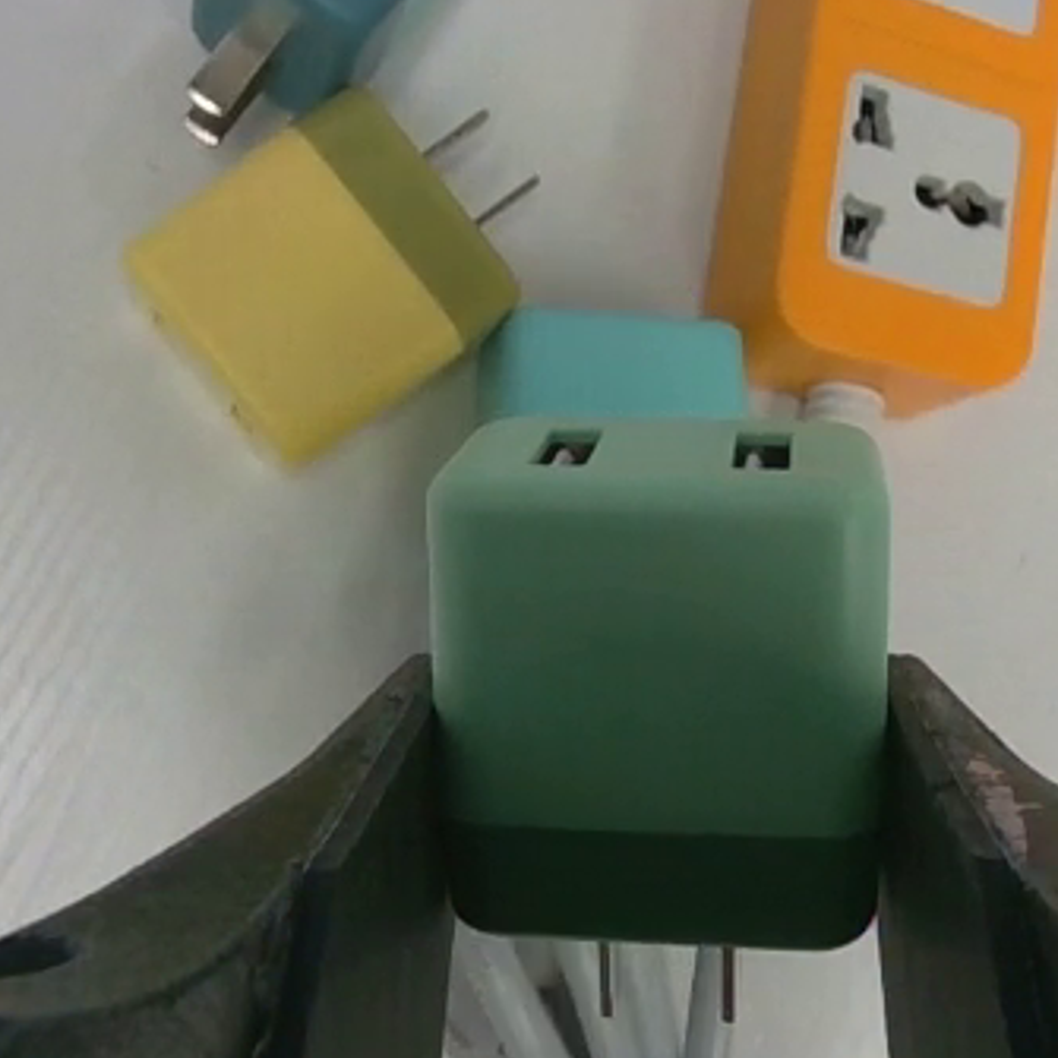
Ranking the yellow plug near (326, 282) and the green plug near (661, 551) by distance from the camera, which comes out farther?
The yellow plug

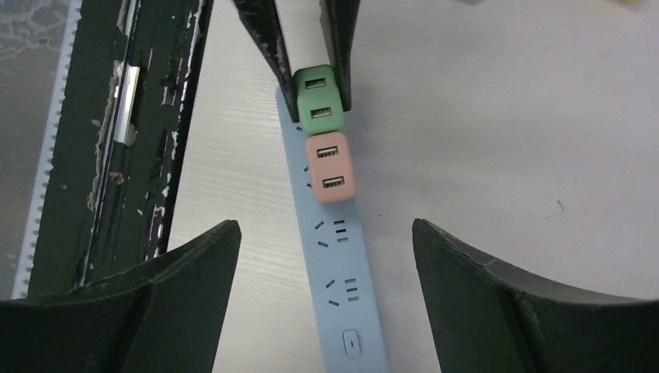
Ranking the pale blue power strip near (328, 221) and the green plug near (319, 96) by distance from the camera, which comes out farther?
The pale blue power strip

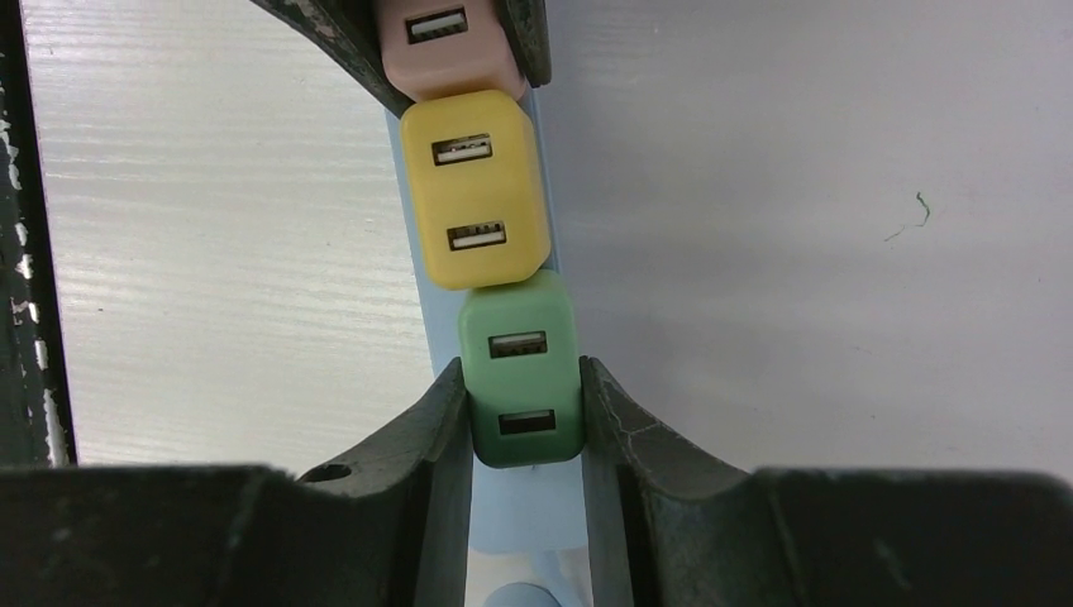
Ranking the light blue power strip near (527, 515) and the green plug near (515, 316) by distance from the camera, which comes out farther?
The light blue power strip

